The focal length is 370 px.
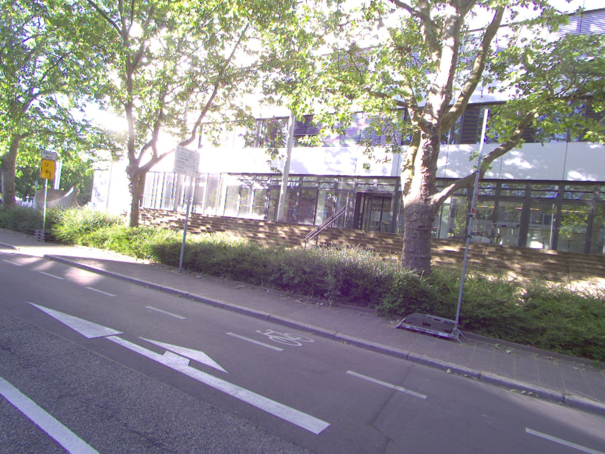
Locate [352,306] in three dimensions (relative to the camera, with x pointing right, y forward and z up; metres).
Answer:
(1.12, 8.52, -1.73)

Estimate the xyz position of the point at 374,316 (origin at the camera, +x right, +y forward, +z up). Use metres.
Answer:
(1.54, 8.06, -1.84)

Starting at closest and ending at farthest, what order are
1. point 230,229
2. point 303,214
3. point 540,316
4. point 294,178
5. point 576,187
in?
point 540,316
point 230,229
point 576,187
point 294,178
point 303,214

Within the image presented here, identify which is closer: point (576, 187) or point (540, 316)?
point (540, 316)

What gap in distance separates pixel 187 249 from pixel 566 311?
31.8 feet

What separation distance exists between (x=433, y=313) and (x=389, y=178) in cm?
1484

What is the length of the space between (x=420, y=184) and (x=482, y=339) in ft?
11.1

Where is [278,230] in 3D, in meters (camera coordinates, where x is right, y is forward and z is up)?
(-1.26, 19.15, -0.16)

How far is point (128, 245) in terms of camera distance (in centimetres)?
1233

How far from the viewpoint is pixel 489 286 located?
8.85 meters

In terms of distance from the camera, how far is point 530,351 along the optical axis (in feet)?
22.4

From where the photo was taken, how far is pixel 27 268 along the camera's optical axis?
8.93m

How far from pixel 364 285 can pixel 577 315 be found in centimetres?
392

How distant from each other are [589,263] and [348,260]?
380 inches

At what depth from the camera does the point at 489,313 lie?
7260 mm

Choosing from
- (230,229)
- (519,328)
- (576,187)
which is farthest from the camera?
(576,187)

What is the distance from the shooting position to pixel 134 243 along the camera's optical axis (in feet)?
40.5

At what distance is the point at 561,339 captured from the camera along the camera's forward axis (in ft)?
22.0

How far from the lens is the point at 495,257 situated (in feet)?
46.6

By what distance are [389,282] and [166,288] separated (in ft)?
16.6

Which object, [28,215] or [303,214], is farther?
[303,214]

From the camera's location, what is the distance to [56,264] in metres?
10.3

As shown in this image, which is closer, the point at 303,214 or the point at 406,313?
the point at 406,313
